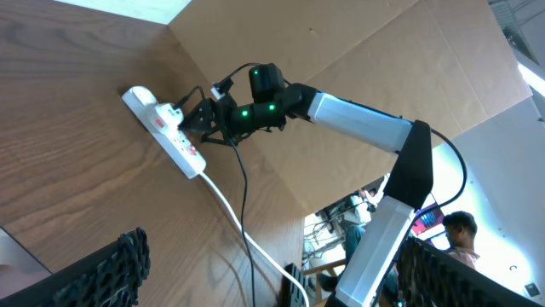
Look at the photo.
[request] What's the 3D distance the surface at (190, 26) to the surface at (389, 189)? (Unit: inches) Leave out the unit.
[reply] 31
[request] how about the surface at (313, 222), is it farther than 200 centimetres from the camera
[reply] yes
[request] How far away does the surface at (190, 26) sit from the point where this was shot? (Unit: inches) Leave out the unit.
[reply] 35
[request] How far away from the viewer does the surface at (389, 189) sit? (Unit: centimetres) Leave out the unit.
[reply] 45
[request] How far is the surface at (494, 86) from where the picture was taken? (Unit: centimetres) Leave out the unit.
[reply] 79
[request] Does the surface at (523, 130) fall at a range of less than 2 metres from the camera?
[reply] no
